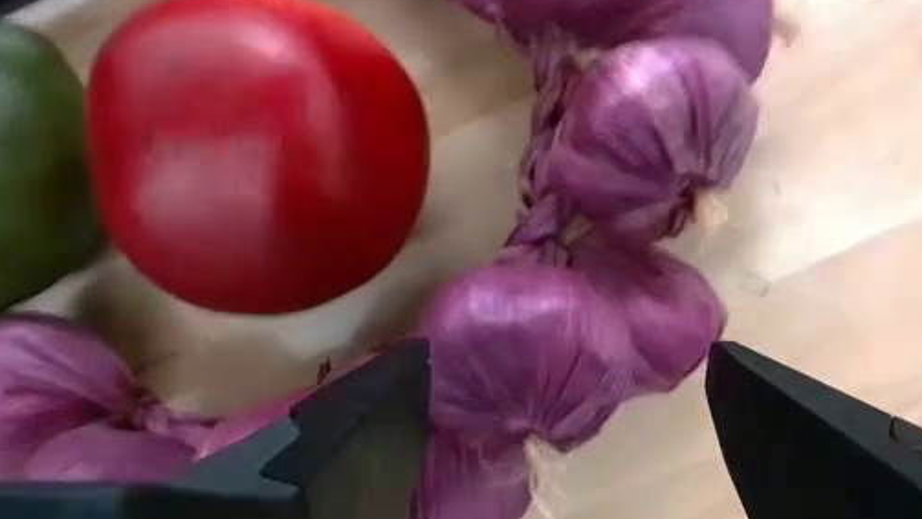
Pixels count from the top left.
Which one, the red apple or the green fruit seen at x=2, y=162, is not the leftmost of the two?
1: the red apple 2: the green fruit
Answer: 1
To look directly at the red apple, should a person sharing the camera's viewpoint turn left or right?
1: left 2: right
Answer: 1
